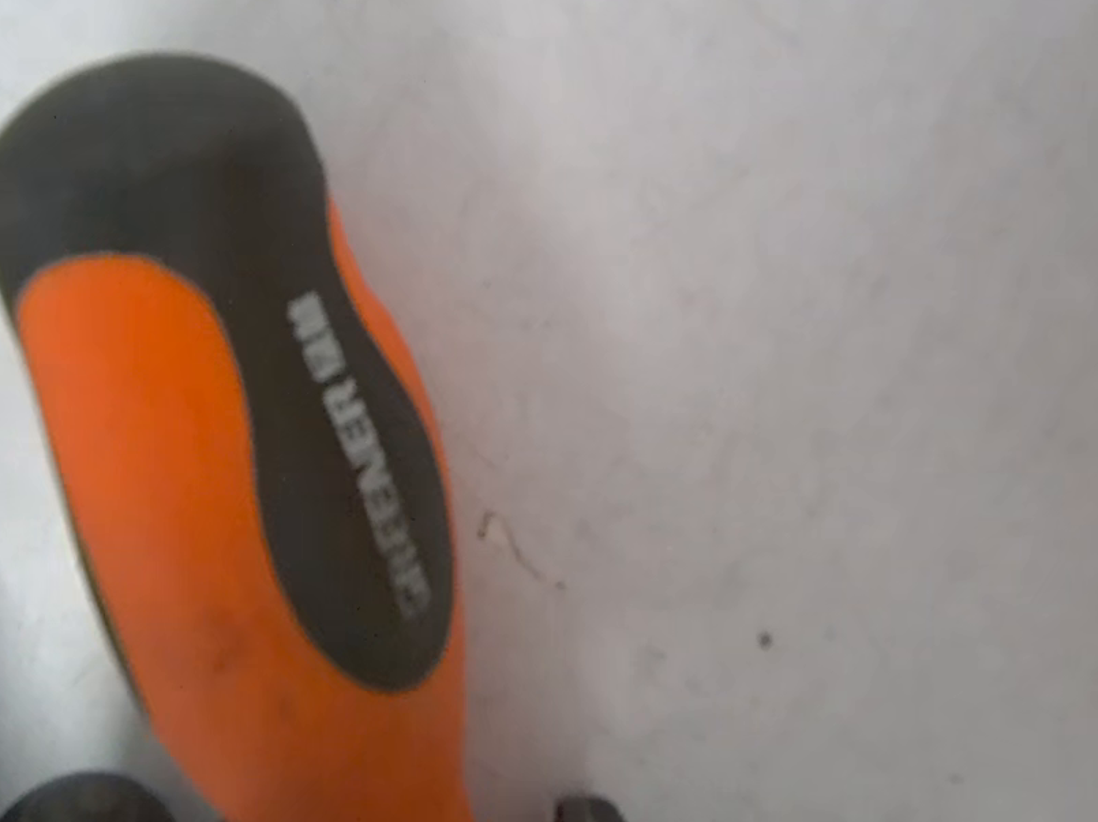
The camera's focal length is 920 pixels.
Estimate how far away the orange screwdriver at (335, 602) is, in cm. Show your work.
Real span ~ 2.6 cm
Opposite edges: (126, 672), (457, 562)
Span in pixels = sqrt((457 - 126)**2 + (672 - 562)**2) = 349 px
Distance from the camera = focal length * real span / span in pixels = 920 * 2.6 / 349 = 6.9 cm
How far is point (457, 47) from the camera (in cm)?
8.1
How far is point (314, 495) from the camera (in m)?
0.066
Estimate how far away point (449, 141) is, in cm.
8.2
